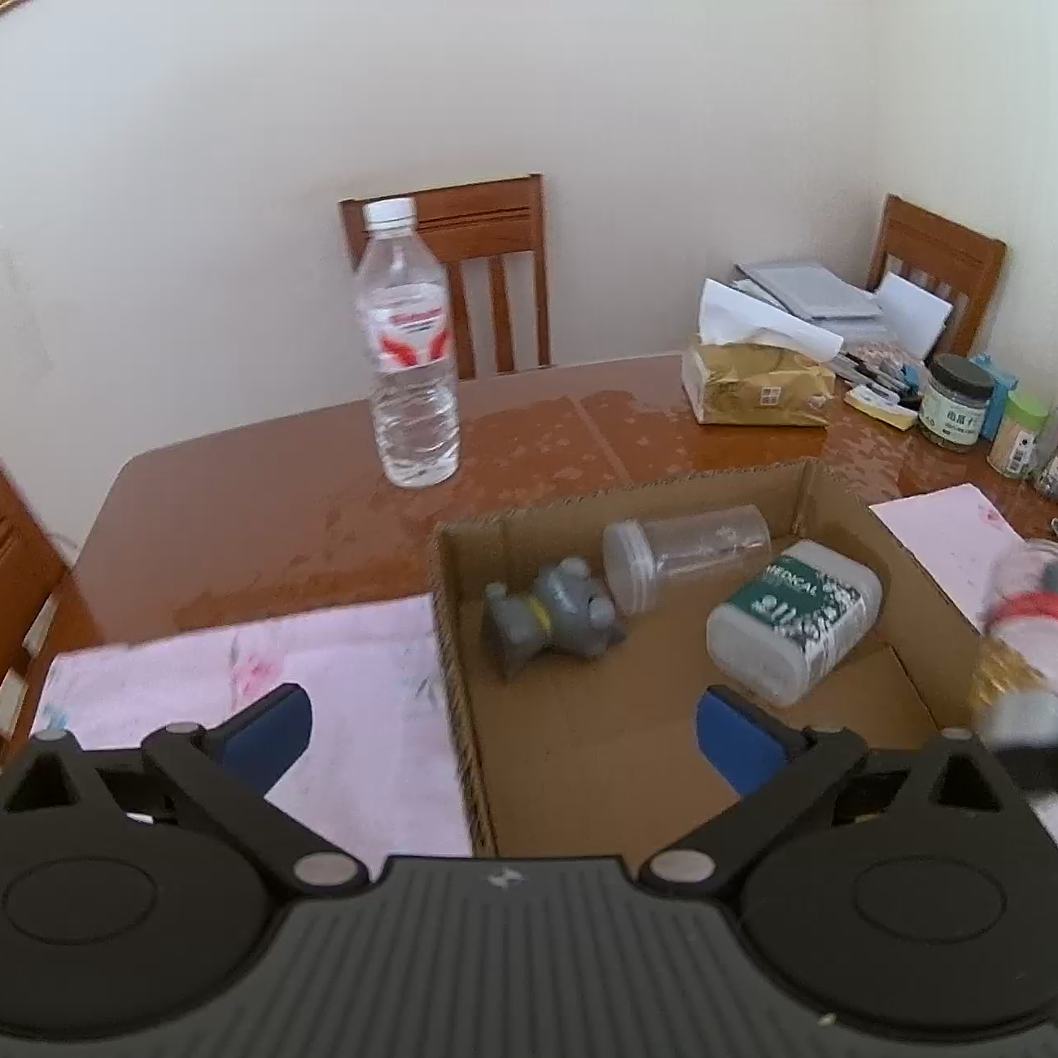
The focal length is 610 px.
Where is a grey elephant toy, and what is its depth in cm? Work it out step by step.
Position in the image: (567, 611)
Opposite edges: (483, 640), (610, 598)
Span in pixels = sqrt((610 - 483)^2 + (640 - 598)^2) = 134 px
Actual span ≈ 6.9 cm
Depth = focal length * actual span / span in pixels = 610 * 6.9 / 134 = 31.4 cm
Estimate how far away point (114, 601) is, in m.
0.402
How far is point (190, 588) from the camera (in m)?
0.408
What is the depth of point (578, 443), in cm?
51.1
